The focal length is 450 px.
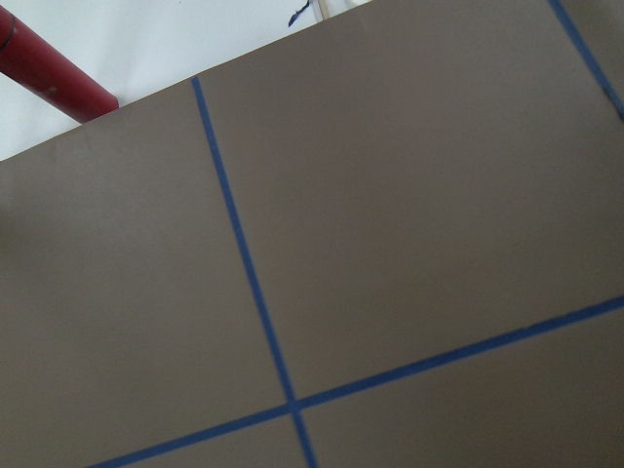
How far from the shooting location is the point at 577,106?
446 mm

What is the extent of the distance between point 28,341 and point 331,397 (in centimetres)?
35.1

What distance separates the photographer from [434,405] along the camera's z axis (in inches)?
16.29

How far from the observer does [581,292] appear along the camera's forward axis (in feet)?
1.341

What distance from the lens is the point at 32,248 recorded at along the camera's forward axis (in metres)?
0.540

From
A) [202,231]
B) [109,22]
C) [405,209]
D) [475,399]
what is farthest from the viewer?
[109,22]

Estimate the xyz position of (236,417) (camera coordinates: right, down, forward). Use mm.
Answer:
(-75, 179, 447)

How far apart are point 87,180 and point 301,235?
0.276m

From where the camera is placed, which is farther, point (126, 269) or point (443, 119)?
point (126, 269)

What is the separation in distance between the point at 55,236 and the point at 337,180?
0.342m

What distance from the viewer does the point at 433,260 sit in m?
0.442

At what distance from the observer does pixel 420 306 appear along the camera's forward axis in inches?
17.14

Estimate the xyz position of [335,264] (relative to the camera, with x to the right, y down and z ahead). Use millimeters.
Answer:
(24, 29, 461)

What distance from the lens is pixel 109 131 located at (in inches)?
21.80

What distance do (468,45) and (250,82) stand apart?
0.802 ft

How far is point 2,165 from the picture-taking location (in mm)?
580

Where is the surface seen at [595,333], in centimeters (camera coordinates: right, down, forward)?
(25.0, 8.6, 39.9)

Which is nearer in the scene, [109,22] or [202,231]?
[202,231]

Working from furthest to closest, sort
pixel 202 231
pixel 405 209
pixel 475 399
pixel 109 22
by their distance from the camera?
1. pixel 109 22
2. pixel 202 231
3. pixel 405 209
4. pixel 475 399

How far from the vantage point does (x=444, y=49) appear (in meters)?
0.488

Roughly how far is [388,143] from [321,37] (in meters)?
0.156

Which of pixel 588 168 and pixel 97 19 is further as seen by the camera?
pixel 97 19

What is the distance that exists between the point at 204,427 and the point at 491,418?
273 millimetres
